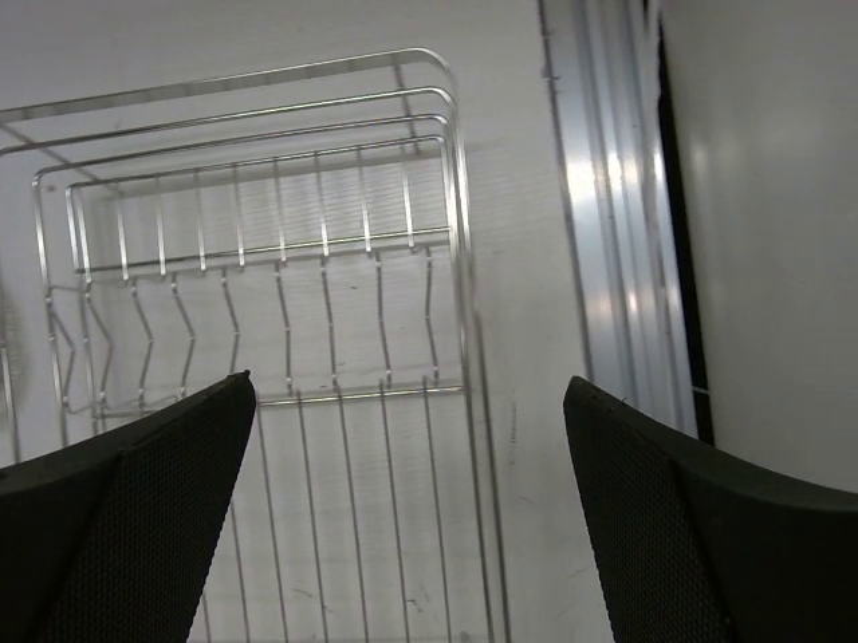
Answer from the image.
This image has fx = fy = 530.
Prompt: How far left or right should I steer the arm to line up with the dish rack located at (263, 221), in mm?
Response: Left by 119 millimetres

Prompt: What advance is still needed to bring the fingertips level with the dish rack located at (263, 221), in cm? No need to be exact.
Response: Approximately 23 centimetres

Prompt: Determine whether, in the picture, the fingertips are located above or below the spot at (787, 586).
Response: Above

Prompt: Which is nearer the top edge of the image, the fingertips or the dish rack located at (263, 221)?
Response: The dish rack located at (263, 221)

